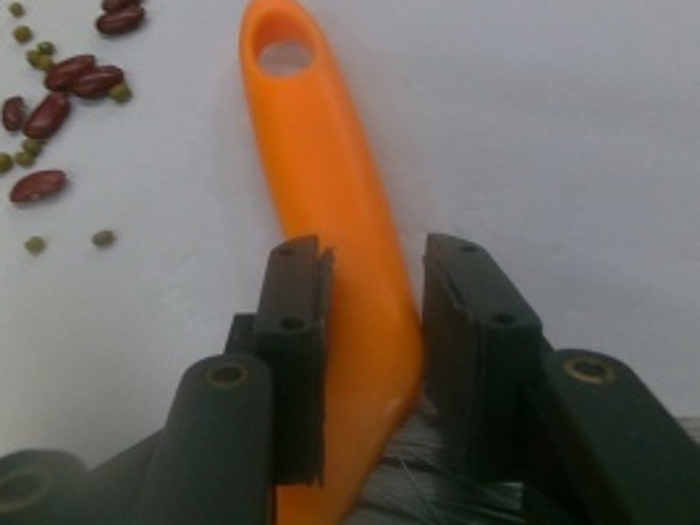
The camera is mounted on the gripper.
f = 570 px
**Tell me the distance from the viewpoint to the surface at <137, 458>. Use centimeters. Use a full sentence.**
The surface at <137, 458> has a depth from the camera of 6.3 centimeters.

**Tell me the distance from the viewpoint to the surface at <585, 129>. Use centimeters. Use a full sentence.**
The surface at <585, 129> has a depth from the camera of 13.8 centimeters.

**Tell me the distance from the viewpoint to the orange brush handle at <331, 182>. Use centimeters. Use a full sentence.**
The orange brush handle at <331, 182> has a depth from the camera of 10.2 centimeters.

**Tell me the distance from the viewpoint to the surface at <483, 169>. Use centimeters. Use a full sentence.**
The surface at <483, 169> has a depth from the camera of 13.5 centimeters.

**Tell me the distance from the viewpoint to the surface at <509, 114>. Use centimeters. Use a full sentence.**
The surface at <509, 114> has a depth from the camera of 14.2 centimeters.

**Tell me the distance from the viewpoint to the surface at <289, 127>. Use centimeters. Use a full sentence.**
The surface at <289, 127> has a depth from the camera of 11.0 centimeters.

